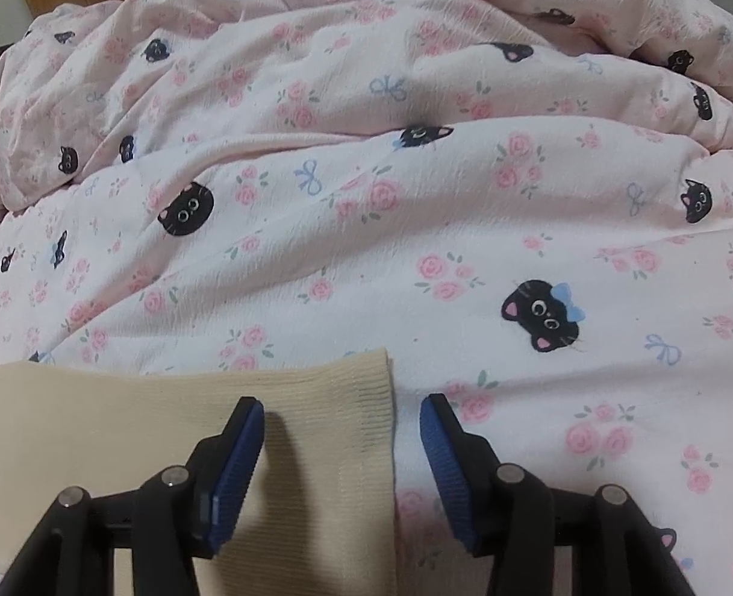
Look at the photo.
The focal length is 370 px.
Looking through the camera, the cream garment @ [111, 433] is about 13.0 centimetres away.
Of point [497, 220] and point [478, 338], the camera is closer to point [478, 338].
The camera is separated from point [104, 318] by 16.0 centimetres.
Of point [143, 371] and point [556, 516], the camera is farther from point [143, 371].
